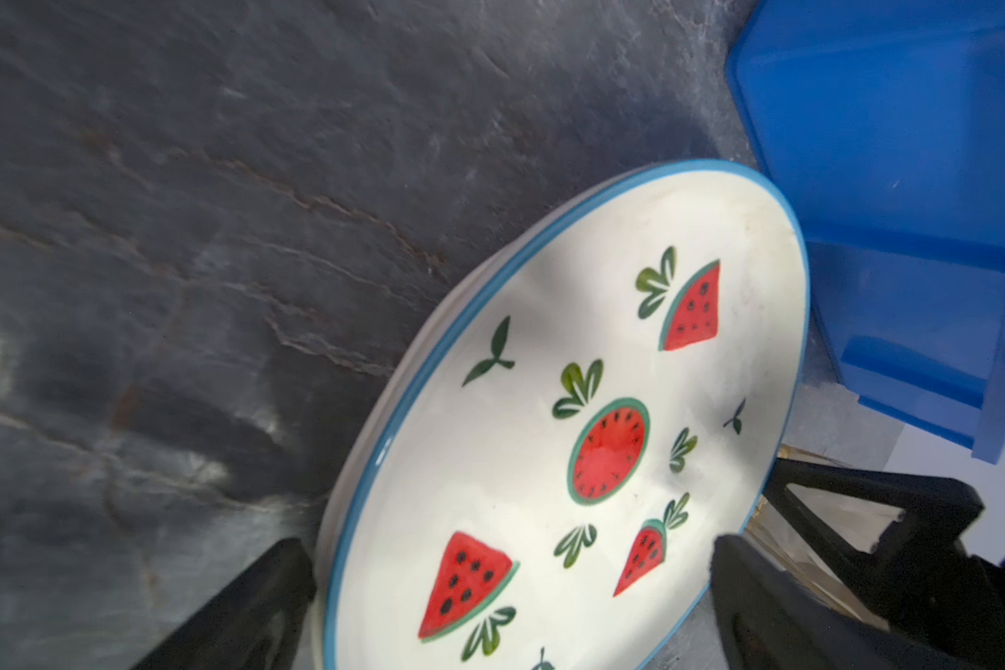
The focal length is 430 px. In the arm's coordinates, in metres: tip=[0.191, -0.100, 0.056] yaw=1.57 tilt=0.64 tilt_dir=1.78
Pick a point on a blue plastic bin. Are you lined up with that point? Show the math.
Blue plastic bin: at (912, 69)
Where the gripper would land if it went straight down: (424, 479)
Error right in the picture ~ 0.134 m
Error up in the picture ~ 0.101 m
Picture right, in the arm's axes = (cos(yaw), sin(yaw)) = (cos(1.57), sin(1.57)) = (0.001, 1.000)
Picture up, in the arm's axes = (-sin(yaw), cos(yaw)) = (-1.000, 0.001)
Move = error right * picture right + error up * picture up = 0.134 * (0.001, 1.000) + 0.101 * (-1.000, 0.001) = (-0.101, 0.134) m
New position = tip + move = (0.191, -0.100) + (-0.101, 0.134) = (0.090, 0.034) m
Length of the move = sqrt((-0.101)**2 + 0.134**2) = 0.168 m
Lined up (within 0.02 m)? 0.168 >= 0.02, so no
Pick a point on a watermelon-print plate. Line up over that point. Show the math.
Watermelon-print plate: at (567, 444)
Where the gripper would land if it went straight down: (424, 479)
Error right in the picture ~ 0.055 m
Error up in the picture ~ -0.012 m (as if seen from straight overhead; perspective puts the point's pixel above the landing spot)
Picture right, in the arm's axes = (cos(yaw), sin(yaw)) = (cos(1.57), sin(1.57)) = (0.001, 1.000)
Picture up, in the arm's axes = (-sin(yaw), cos(yaw)) = (-1.000, 0.001)
Move = error right * picture right + error up * picture up = 0.055 * (0.001, 1.000) + (-0.012) * (-1.000, 0.001) = (0.012, 0.055) m
New position = tip + move = (0.191, -0.100) + (0.012, 0.055) = (0.203, -0.045) m
Length of the move = sqrt(0.012**2 + 0.055**2) = 0.056 m
Lined up before moving (within 0.02 m)? 0.056 >= 0.02, so no
